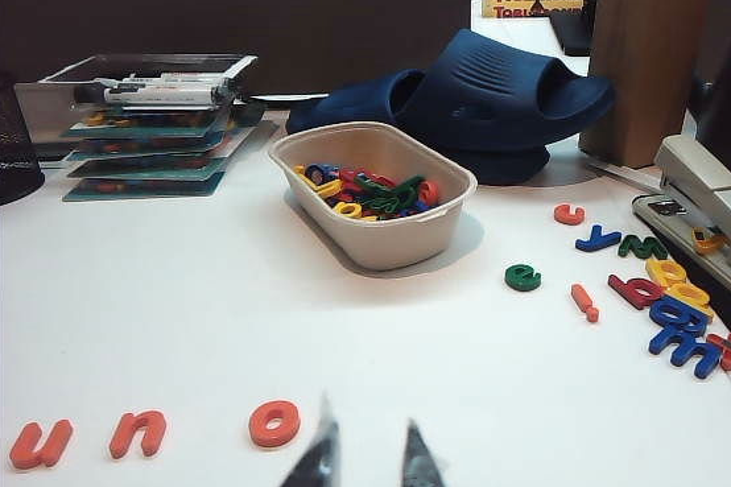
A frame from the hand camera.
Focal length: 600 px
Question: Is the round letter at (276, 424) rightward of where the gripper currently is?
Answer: no

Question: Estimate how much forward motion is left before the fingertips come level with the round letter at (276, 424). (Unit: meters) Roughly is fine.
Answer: roughly 0.14 m

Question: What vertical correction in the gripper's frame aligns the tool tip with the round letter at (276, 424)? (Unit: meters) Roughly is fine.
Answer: 0.17 m down

